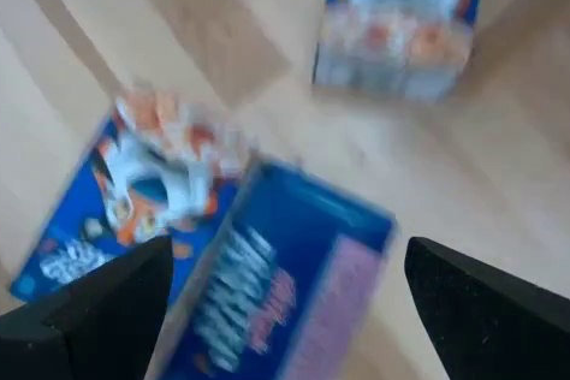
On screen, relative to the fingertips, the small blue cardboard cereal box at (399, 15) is higher.
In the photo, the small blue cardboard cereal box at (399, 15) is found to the right of the gripper.
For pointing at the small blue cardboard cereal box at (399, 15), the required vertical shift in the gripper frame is up.
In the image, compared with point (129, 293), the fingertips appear higher.
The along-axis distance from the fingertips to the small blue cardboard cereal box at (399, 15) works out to 4 in.
